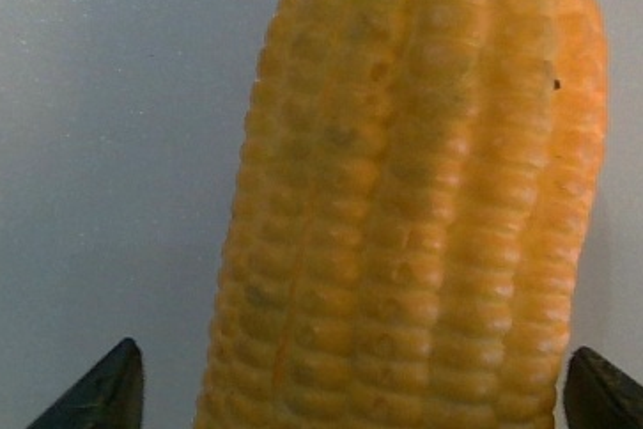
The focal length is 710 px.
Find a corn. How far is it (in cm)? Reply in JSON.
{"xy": [427, 117], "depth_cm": 7.9}
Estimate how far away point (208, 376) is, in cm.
9.6
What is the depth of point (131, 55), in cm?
12.9
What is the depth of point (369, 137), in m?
0.081
